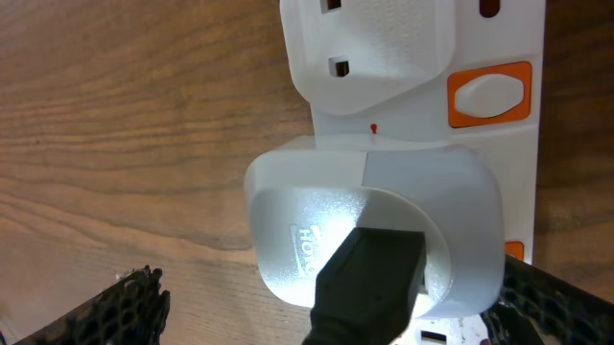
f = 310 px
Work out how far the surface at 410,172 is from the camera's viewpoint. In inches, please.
The surface at 410,172 sits about 2.8 inches away.
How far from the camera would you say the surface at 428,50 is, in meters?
It's about 0.081 meters away.
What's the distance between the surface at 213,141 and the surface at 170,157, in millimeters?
Roughly 35 millimeters.
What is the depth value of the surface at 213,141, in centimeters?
Looks like 15.9 centimeters.
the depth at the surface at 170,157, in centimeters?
Looks like 17.6 centimeters.
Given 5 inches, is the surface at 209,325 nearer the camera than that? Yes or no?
No
